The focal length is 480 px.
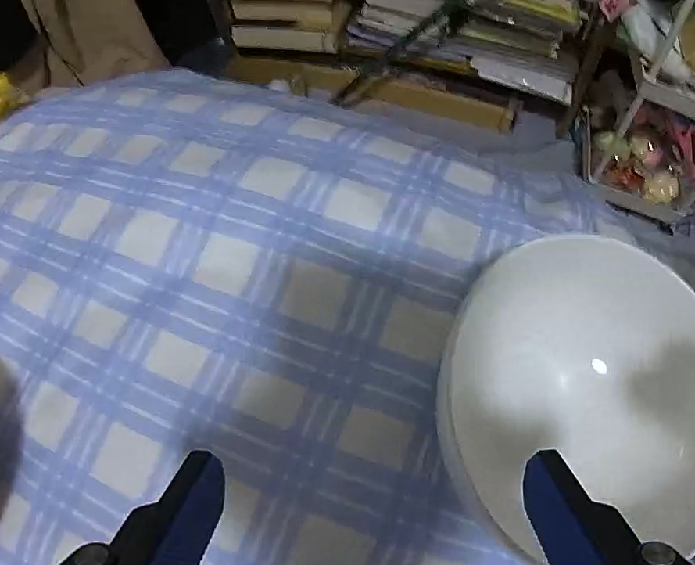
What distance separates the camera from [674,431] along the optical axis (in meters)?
0.169

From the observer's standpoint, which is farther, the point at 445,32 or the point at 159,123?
the point at 445,32

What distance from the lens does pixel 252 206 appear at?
25.4 cm

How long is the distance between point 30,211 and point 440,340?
0.265 meters

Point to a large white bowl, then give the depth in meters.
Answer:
(592,384), 0.191 meters

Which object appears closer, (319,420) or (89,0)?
(319,420)

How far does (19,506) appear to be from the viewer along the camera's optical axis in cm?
17.6

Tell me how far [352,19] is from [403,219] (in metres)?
0.721

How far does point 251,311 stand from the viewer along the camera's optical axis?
0.747 feet

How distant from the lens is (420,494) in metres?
0.183

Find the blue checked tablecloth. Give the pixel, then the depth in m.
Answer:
[241,258], 0.241 m

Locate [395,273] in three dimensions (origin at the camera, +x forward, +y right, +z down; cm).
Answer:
(23.4, 2.3, -0.4)

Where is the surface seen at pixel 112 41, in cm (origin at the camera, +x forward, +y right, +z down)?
(78.0, -46.0, -47.9)

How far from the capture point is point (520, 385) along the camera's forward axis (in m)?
0.184

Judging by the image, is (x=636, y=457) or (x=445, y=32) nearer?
(x=636, y=457)

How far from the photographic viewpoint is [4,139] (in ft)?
1.057

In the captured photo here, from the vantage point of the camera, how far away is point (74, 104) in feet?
1.076

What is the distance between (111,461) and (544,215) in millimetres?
260

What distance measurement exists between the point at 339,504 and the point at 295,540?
2.4 cm
